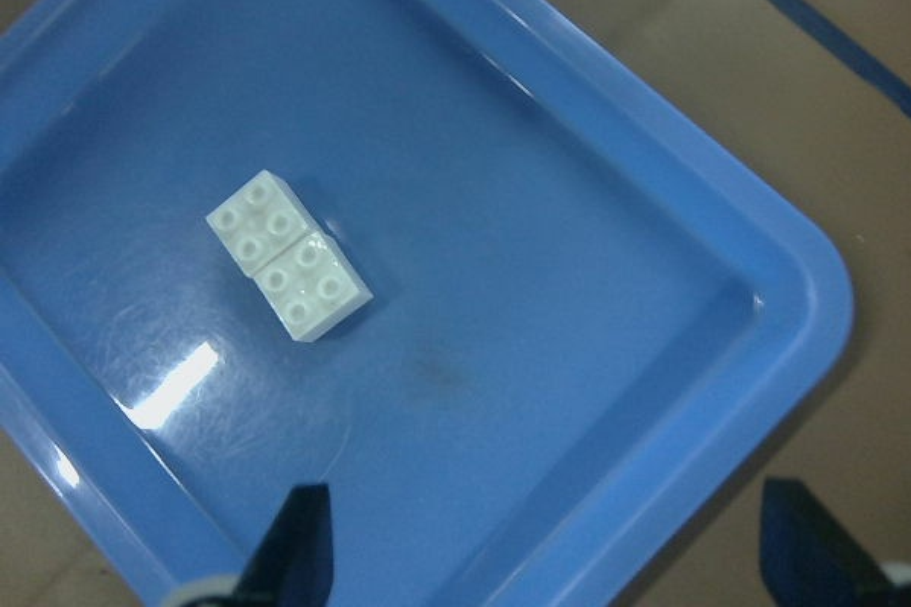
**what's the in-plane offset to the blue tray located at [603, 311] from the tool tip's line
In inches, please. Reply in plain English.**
Go 1.3 inches to the right and 0.7 inches up.

